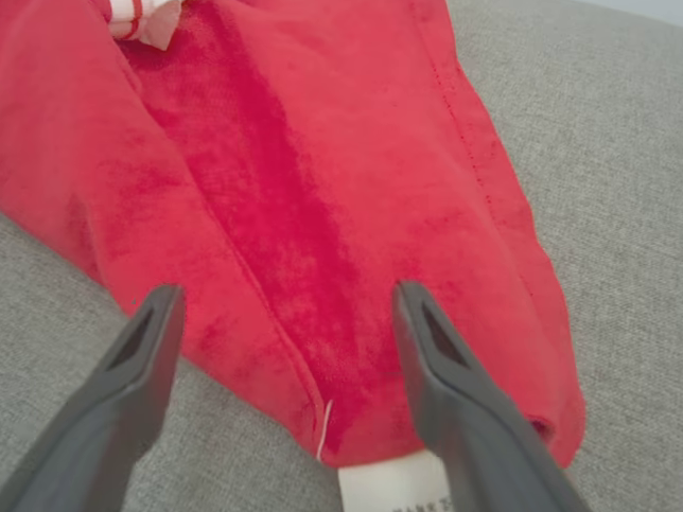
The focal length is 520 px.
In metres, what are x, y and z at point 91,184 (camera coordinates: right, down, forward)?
(-0.073, -0.021, 0.147)

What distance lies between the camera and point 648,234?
189 mm

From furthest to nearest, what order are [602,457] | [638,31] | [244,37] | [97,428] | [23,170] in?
[638,31], [244,37], [23,170], [602,457], [97,428]

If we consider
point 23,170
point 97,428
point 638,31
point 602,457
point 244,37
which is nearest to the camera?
point 97,428

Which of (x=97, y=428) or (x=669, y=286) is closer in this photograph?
(x=97, y=428)

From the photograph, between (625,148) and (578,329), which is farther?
(625,148)

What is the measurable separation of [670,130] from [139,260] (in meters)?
0.226

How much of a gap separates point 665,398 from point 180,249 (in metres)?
0.143

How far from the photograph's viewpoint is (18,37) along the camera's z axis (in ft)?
0.539

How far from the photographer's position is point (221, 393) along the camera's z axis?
142 mm

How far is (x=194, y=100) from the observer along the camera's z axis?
0.200 m

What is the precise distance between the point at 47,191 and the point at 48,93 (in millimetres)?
32

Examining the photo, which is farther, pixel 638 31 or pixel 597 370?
pixel 638 31

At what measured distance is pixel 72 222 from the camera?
152 millimetres

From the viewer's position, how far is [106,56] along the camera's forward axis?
165 mm

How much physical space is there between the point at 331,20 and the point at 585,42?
15.4 cm

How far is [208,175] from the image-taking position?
0.176 metres

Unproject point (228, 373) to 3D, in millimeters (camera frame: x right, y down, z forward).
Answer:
(-30, 31, 136)

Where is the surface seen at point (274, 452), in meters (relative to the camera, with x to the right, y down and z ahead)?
(-0.017, 0.050, 0.134)

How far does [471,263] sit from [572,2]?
0.288 meters

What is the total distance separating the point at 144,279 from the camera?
0.144 metres

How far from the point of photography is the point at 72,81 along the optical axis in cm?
15.8

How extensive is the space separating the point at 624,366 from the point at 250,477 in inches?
4.33
